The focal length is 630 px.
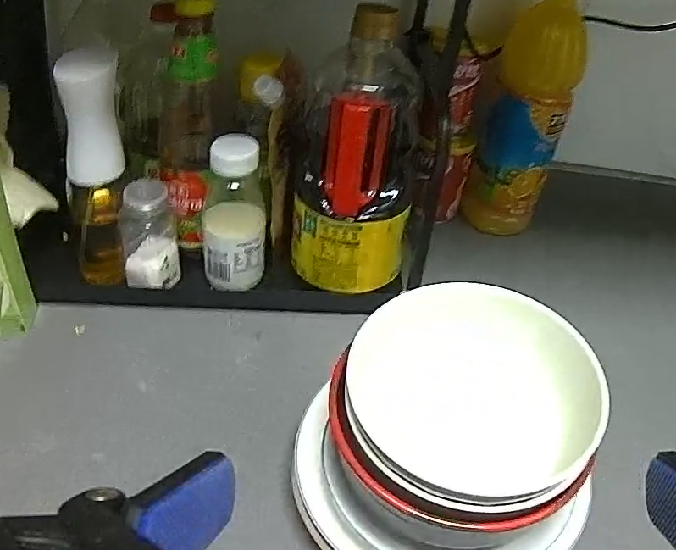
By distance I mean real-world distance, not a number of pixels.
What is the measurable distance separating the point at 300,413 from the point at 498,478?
0.18 m

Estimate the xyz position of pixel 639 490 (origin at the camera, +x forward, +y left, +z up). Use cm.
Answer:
(40.9, -21.3, -15.7)

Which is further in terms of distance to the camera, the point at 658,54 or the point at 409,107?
the point at 658,54

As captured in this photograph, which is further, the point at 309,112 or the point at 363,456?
the point at 309,112

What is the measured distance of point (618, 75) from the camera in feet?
2.01

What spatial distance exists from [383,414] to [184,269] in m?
0.27

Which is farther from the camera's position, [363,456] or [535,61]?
[535,61]

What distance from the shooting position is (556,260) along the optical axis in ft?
2.08

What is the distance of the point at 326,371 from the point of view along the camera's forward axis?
0.48m

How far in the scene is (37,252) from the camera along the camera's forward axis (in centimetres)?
52.4

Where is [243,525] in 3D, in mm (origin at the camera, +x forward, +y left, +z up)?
(376, 63, -152)

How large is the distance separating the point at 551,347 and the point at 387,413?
0.364ft

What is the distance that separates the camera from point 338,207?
0.48m

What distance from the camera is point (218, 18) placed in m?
0.55

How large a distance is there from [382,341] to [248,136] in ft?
0.71

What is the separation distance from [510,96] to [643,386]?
28.7cm

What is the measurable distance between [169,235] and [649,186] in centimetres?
53.4

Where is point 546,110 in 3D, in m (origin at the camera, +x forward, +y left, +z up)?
(0.547, -0.184, 0.151)

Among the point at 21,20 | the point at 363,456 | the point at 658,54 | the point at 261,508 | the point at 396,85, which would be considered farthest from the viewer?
the point at 658,54

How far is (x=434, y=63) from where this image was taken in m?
0.52

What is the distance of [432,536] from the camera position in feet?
1.07

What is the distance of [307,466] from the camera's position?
0.38 metres

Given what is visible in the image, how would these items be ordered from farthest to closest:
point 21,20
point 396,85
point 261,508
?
point 21,20 → point 396,85 → point 261,508
